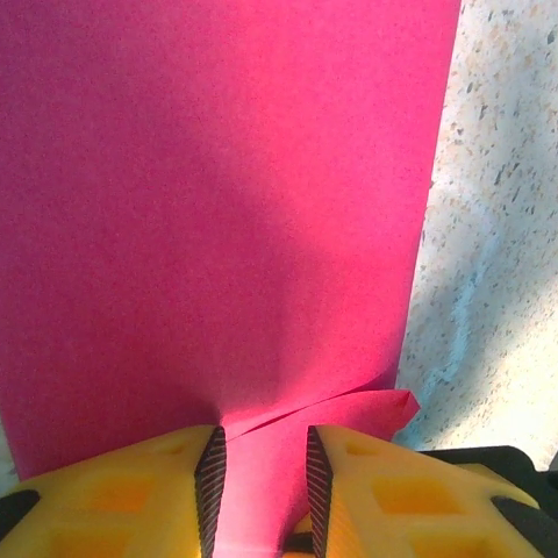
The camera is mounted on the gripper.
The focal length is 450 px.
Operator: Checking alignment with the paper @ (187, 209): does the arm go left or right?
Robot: I'm going with left.
